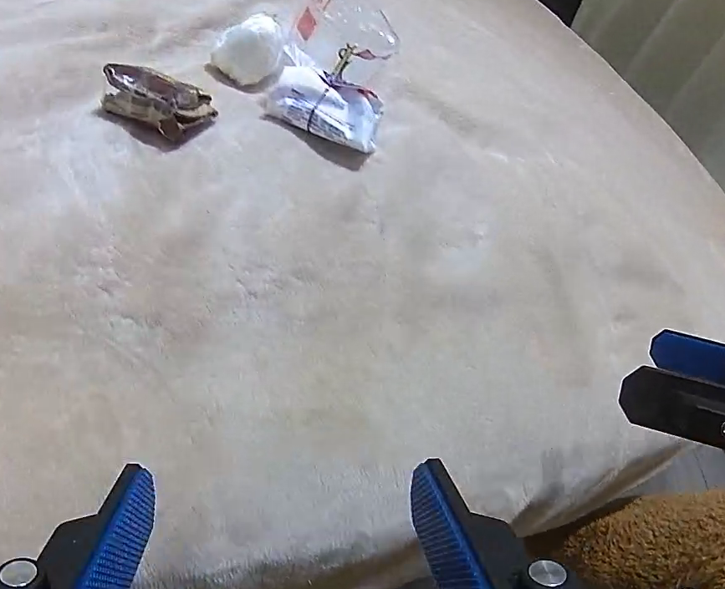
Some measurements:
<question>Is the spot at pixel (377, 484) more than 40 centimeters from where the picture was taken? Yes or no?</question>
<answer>no</answer>
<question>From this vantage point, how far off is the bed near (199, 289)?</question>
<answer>roughly 22.0 centimeters</answer>
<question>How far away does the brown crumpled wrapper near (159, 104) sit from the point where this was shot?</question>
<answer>roughly 25.1 centimeters</answer>
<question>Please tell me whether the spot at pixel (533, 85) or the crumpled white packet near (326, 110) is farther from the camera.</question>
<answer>the spot at pixel (533, 85)</answer>
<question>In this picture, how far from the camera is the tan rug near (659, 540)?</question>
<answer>roughly 38.2 centimeters</answer>
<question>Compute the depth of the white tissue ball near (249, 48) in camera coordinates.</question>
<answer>roughly 31.6 centimeters</answer>
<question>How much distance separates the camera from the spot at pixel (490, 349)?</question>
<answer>roughly 28.3 centimeters</answer>
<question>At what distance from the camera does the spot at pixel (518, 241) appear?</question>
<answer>roughly 34.0 centimeters</answer>
